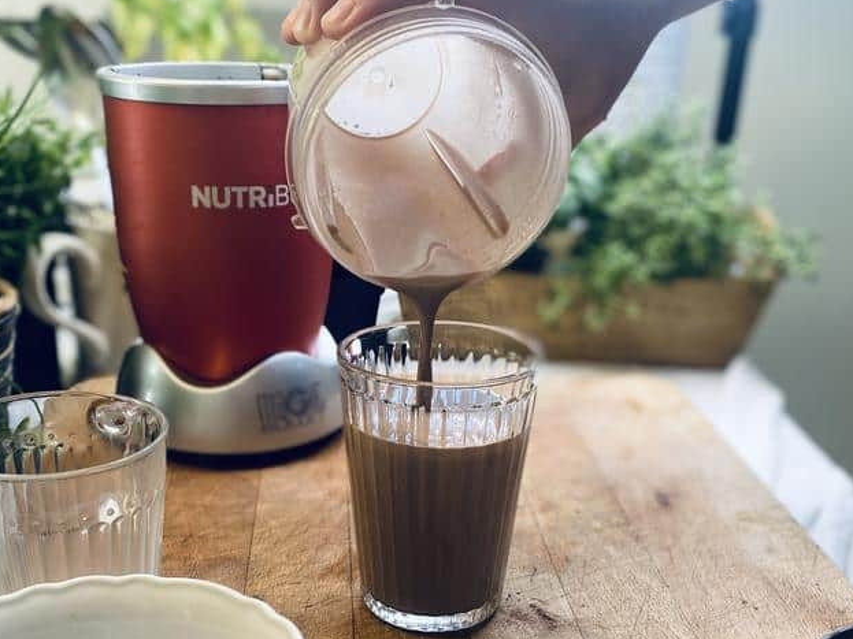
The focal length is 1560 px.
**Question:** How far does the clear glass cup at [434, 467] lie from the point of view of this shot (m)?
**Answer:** 0.640

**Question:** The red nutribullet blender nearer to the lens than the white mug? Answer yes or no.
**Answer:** Yes

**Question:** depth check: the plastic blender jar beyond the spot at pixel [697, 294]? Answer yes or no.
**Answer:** No

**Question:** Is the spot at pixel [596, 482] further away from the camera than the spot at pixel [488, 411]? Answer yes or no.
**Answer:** Yes

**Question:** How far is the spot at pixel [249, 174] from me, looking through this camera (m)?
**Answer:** 0.731

